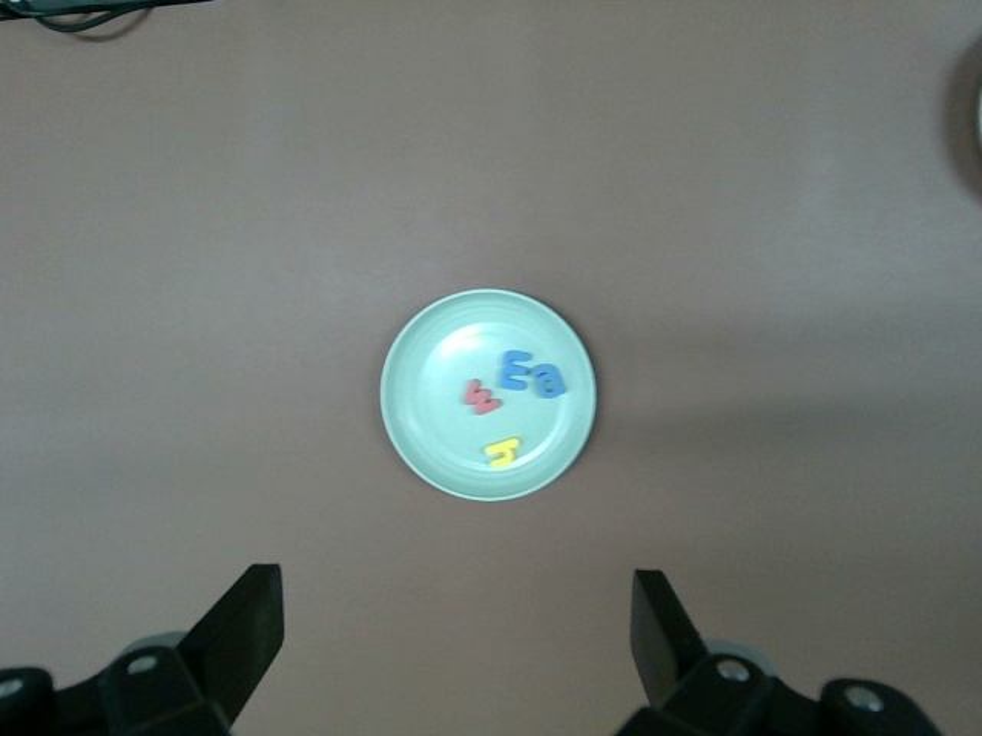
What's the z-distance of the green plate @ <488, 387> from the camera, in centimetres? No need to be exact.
Estimated at 58 cm.
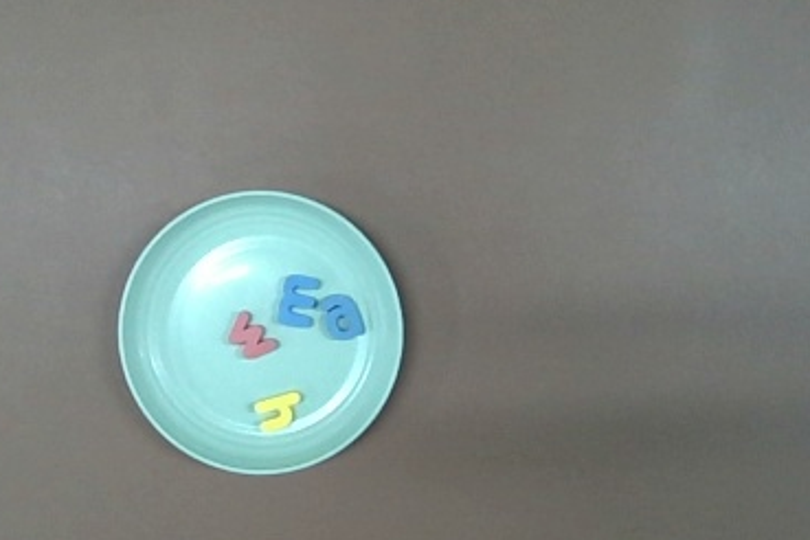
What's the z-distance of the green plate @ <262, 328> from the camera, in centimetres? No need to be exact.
Estimated at 62 cm.
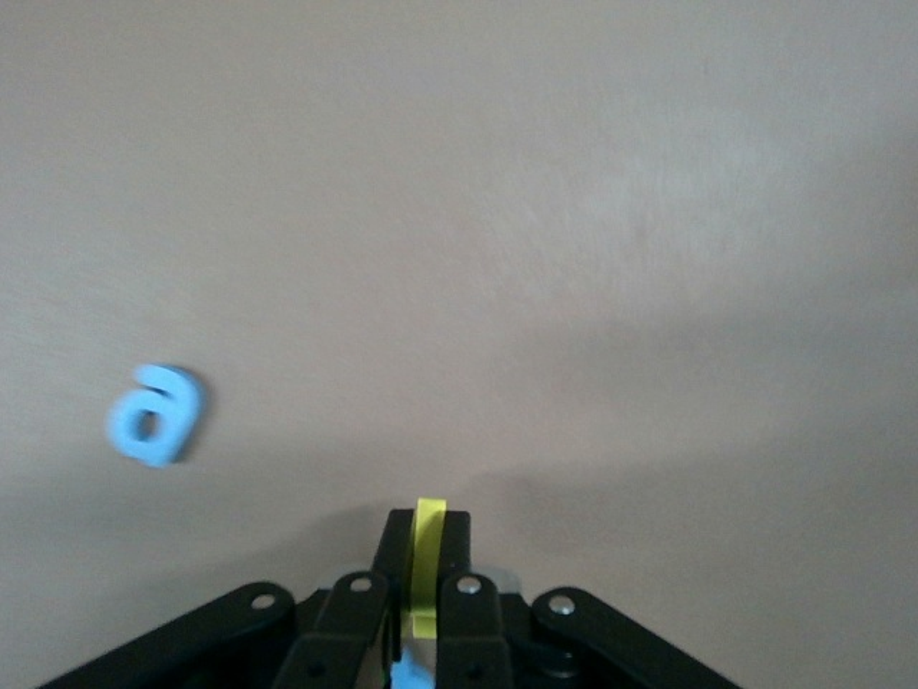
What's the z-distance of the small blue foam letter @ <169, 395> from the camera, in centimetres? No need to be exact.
Estimated at 19 cm.
